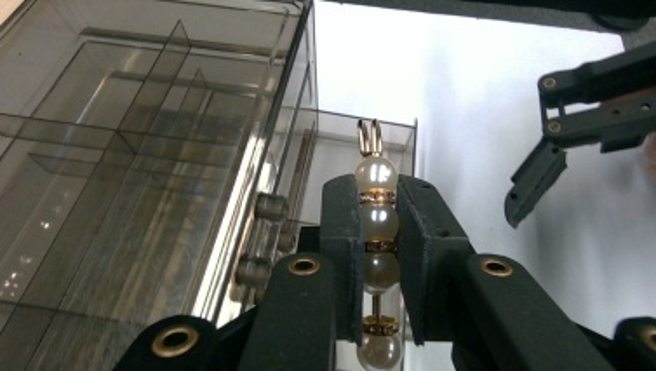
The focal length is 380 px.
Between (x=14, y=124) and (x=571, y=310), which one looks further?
(x=571, y=310)

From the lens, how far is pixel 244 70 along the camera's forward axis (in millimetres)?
207

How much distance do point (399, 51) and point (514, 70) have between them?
94 millimetres

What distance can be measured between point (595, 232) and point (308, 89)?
20.2 centimetres

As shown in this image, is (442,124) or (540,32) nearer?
(442,124)

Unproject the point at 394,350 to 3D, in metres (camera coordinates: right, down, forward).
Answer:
(0.016, 0.040, 0.091)

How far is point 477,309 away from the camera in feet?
0.200

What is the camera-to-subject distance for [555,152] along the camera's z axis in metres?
0.164

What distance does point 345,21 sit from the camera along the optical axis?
324 mm

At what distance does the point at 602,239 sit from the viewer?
0.231 metres

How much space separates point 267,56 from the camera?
0.662 feet

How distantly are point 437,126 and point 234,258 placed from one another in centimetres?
19.7

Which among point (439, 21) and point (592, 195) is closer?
point (592, 195)

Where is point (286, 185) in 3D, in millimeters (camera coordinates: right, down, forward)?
(-21, 0, 190)

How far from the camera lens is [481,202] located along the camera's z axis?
0.796 feet

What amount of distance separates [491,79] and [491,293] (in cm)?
27.5

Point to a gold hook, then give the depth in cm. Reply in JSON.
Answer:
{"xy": [374, 227], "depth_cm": 9.1}

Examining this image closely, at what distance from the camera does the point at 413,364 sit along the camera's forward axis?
0.649 ft
